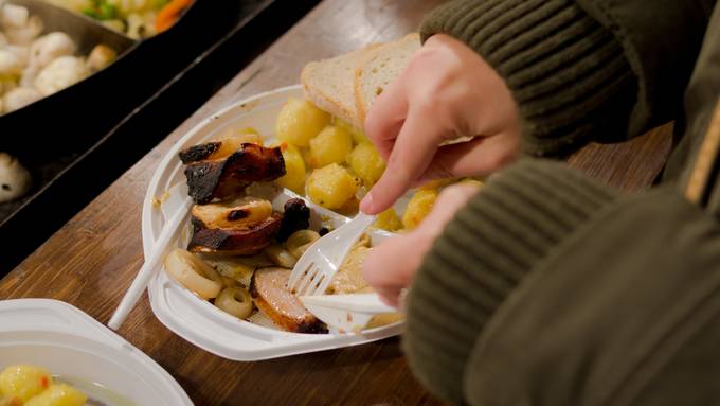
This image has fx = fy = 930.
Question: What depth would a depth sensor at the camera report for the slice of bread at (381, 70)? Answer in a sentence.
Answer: The distance from the camera to the slice of bread at (381, 70) is 70.5 centimeters.

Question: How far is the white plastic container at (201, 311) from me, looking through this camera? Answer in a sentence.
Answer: From the look of it, the white plastic container at (201, 311) is 60.0 centimeters from the camera.

